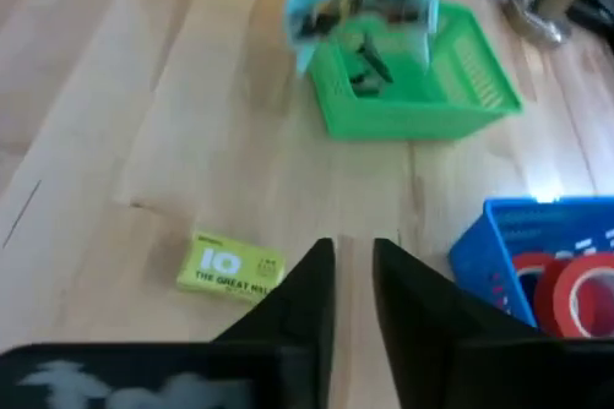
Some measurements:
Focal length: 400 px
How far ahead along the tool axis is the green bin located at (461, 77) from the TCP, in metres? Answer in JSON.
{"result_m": 0.259}
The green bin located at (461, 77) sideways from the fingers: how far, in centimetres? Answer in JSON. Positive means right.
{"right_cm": 10.5}
